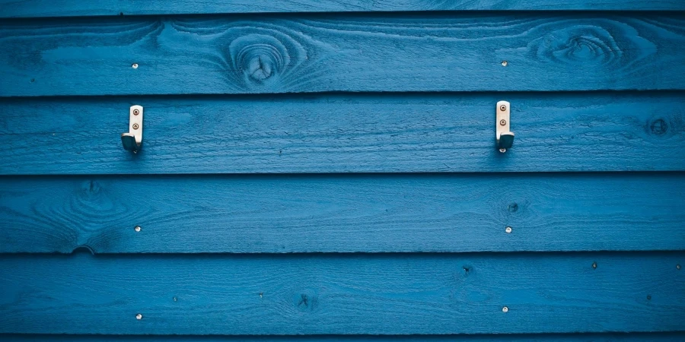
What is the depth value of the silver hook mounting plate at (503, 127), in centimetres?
Somewhere near 73.2 cm.

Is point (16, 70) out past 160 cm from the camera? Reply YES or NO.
NO

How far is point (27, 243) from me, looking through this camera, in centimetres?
The camera is 74.6 cm from point (27, 243).

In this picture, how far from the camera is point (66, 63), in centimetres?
Roughly 74.7 cm from the viewpoint.

